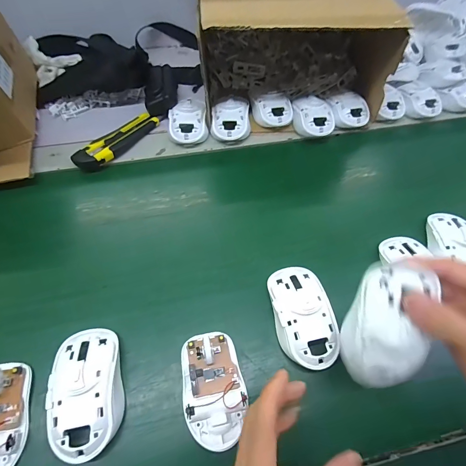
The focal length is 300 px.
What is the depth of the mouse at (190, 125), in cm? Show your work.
Edges: (189, 98), (188, 146)
Actual size across the line of sight ≈ 7.4 cm
Apparent size = √((189 - 188)² + (146 - 98)²) = 48 px
Distance from the camera = focal length × actual size / apparent size = 300 × 7.4 / 48 = 46.2 cm
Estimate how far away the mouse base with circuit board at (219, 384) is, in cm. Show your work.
Edges: (206, 333), (221, 452)
Actual size across the line of sight ≈ 11.2 cm
Apparent size = √((221 - 206)² + (452 - 333)²) = 120 px
Distance from the camera = focal length × actual size / apparent size = 300 × 11.2 / 120 = 28.0 cm
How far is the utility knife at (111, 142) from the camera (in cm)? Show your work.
Edges: (80, 170), (163, 117)
Actual size across the line of sight ≈ 14.4 cm
Apparent size = √((163 - 80)² + (170 - 117)²) = 98 px
Distance from the camera = focal length × actual size / apparent size = 300 × 14.4 / 98 = 44.1 cm
